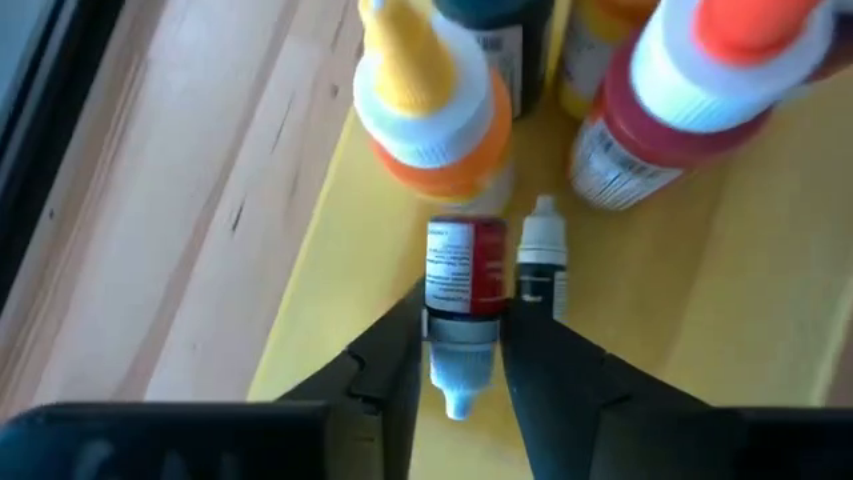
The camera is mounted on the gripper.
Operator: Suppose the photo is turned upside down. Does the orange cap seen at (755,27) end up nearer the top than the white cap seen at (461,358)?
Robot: no
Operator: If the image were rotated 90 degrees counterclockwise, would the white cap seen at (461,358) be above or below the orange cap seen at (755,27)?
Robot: below
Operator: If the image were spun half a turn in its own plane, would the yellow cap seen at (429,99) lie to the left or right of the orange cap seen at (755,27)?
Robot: right
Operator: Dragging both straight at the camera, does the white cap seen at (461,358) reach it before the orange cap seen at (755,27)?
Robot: no
